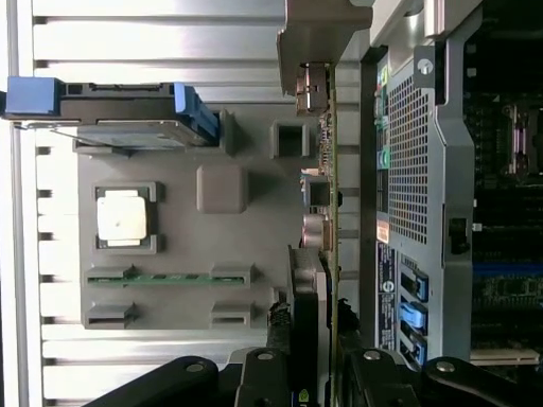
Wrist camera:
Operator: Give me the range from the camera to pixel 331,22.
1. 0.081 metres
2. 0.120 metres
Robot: 2
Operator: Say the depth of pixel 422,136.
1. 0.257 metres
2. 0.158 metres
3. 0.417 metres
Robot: 1
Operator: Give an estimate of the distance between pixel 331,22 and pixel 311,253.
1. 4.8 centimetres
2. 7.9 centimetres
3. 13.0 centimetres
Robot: 2
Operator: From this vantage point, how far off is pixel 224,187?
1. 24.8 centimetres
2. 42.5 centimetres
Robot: 1
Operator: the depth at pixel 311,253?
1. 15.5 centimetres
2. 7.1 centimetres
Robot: 1
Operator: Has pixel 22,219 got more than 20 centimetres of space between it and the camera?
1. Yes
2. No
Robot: 1
